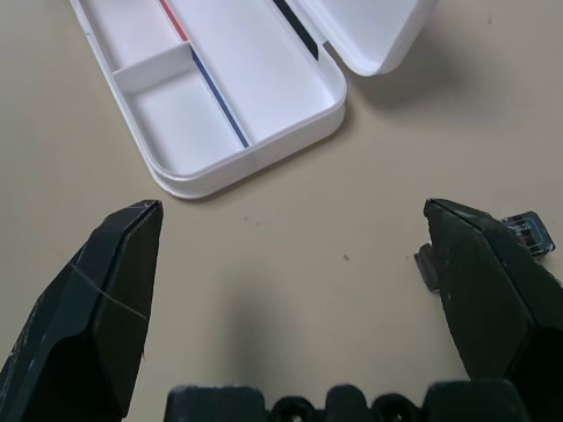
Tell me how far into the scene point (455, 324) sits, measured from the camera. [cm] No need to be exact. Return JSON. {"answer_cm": 11}
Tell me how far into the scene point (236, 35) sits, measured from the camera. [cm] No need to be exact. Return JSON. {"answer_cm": 21}
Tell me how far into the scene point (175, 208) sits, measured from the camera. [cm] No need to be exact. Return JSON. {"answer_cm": 18}
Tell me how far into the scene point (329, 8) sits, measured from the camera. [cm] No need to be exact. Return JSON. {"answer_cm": 19}
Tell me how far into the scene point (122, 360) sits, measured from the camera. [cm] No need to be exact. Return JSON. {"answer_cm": 9}
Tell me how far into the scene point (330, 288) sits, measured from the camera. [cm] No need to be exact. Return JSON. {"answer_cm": 16}
